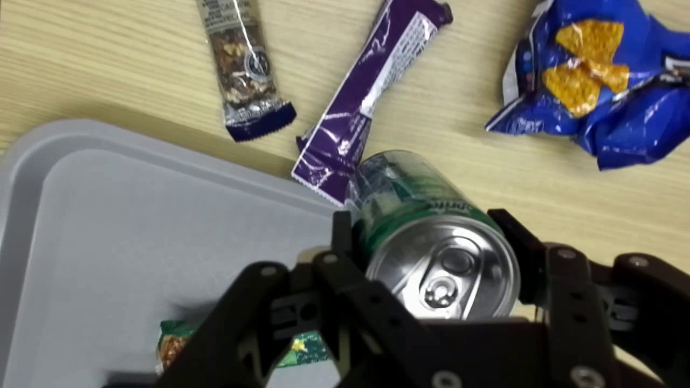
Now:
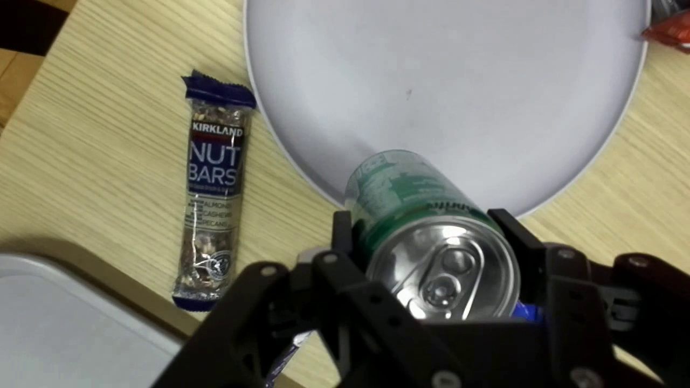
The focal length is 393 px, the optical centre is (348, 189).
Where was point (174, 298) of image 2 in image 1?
[229, 129]
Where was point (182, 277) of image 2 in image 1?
[227, 94]
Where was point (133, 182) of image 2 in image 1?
[143, 16]
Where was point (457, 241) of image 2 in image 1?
moved
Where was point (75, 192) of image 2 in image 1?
[92, 46]
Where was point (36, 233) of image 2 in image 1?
[72, 104]
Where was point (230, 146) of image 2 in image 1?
out of view
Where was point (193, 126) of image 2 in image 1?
out of view
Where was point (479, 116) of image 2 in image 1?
out of view
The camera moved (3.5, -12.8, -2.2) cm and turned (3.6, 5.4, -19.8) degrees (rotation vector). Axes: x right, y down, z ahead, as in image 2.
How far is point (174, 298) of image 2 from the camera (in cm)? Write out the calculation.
In image 1: (229, 129)
Lens distortion: small
Corrected for the turn = (229, 129) rotated by (-3.6, -5.4, 19.8) degrees = (214, 108)
Disparity in y = 108 - 298 = -190 px
Pixels from centre = 108 - 189 = -81 px
Depth = (focal length * move down - pixels from centre * move ahead) / disparity = (393 * (-12.8) - (-81) * (-2.2)) / (-190) = (-5030.4 - 178.2) / (-190) = -5208.6 / (-190) = 27.4 cm
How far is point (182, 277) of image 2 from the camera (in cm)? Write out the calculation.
In image 1: (227, 94)
Lens distortion: small
Corrected for the turn = (227, 94) rotated by (-3.6, -5.4, 19.8) degrees = (224, 75)
Disparity in y = 75 - 277 = -202 px
Pixels from centre = 75 - 189 = -114 px
Depth = (focal length * move down - pixels from centre * move ahead) / disparity = (393 * (-12.8) - (-114) * (-2.2)) / (-202) = (-5030.4 - 250.8) / (-202) = -5281.2 / (-202) = 26.1 cm
